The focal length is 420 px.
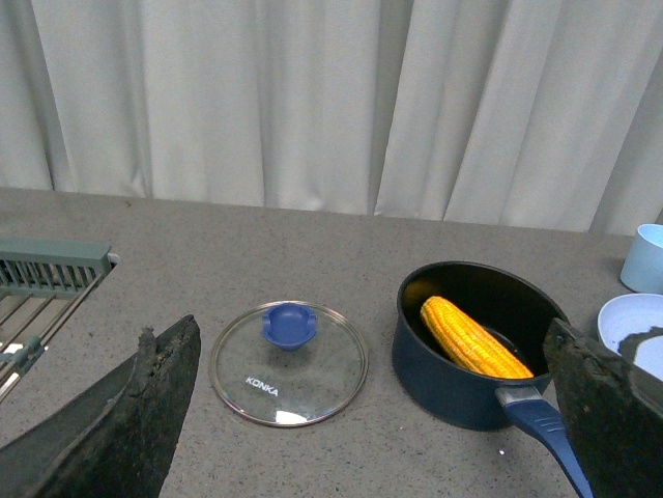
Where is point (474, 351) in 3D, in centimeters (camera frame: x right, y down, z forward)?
(13.7, 9.0, 39.3)

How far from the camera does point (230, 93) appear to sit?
2.076 ft

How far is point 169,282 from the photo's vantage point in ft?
1.809

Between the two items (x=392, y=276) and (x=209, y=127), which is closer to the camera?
(x=392, y=276)

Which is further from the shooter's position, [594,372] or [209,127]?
[209,127]

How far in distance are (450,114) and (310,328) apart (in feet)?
1.385

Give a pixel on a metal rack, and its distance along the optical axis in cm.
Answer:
[41,285], 62.7 cm

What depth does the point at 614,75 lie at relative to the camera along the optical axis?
23.31 inches

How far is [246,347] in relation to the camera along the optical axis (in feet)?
1.512

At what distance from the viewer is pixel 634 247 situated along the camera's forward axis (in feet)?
1.949

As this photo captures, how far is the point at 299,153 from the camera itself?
0.688m

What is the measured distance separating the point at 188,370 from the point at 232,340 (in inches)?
15.40

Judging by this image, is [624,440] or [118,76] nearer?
[624,440]

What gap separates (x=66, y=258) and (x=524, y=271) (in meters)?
0.675

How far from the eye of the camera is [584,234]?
0.729 m

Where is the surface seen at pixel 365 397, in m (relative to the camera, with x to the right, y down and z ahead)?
(0.035, 0.143, 0.417)

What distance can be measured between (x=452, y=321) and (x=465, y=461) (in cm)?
13.1

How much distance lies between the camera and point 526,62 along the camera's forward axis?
0.577 meters
